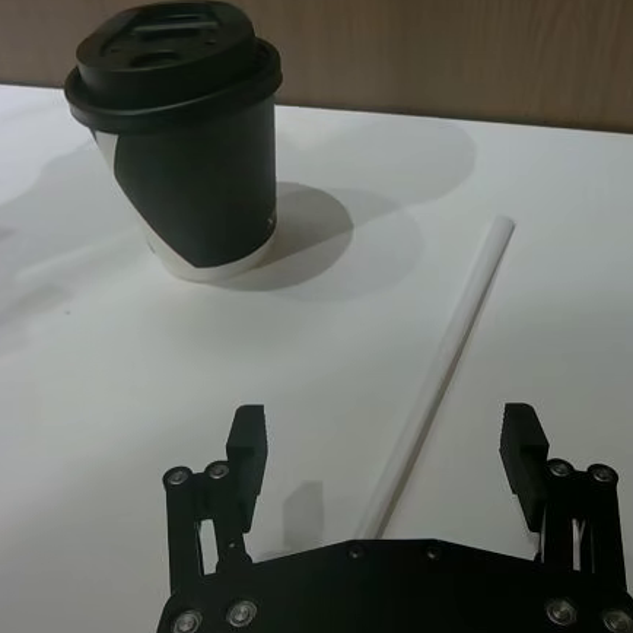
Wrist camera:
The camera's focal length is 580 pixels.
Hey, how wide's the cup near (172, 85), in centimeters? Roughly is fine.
roughly 8 cm
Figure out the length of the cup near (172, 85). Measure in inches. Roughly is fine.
roughly 5 in
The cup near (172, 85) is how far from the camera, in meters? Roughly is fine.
roughly 0.21 m
